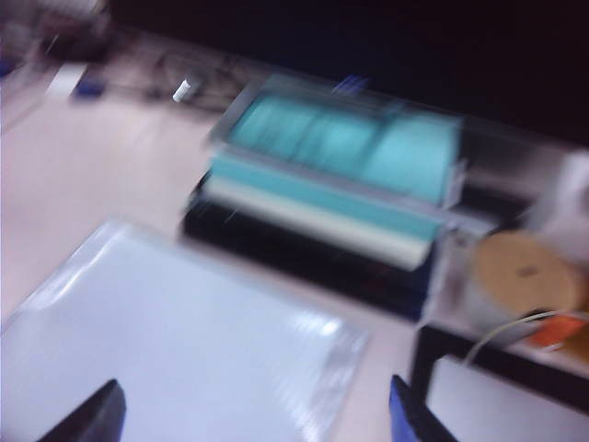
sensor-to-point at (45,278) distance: 45 cm.
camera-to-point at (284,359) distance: 41 cm.
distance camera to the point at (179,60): 65 cm.
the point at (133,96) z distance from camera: 67 cm.
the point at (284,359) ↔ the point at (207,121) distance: 40 cm.
